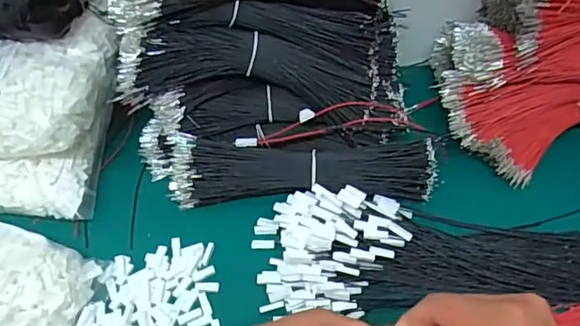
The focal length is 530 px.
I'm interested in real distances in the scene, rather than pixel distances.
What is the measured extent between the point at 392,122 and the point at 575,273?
0.633 feet

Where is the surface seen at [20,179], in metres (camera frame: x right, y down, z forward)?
(-0.242, 0.015, 0.473)

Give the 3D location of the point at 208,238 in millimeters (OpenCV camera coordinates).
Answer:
(-71, 67, 463)

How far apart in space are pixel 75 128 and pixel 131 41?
0.090 metres

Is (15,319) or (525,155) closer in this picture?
(15,319)

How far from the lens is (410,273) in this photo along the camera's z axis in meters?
0.423

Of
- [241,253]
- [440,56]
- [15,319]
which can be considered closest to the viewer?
[15,319]

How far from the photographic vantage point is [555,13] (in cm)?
42.4

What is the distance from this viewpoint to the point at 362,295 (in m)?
0.414

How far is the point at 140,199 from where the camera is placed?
1.654ft

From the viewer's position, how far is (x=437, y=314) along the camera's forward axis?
308mm

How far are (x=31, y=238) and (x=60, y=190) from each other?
0.052m

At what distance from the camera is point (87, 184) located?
0.489 meters

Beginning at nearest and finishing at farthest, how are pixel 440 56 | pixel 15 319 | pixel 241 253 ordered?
1. pixel 15 319
2. pixel 241 253
3. pixel 440 56

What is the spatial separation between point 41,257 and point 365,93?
0.305 m

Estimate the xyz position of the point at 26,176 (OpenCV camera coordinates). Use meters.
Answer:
(-0.237, 0.012, 0.475)

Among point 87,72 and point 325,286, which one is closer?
point 325,286

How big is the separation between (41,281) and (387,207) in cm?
28.5

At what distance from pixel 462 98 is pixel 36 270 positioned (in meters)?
0.386

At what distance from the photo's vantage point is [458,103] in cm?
47.6

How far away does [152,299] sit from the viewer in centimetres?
42.8

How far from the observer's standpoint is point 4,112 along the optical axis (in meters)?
0.447
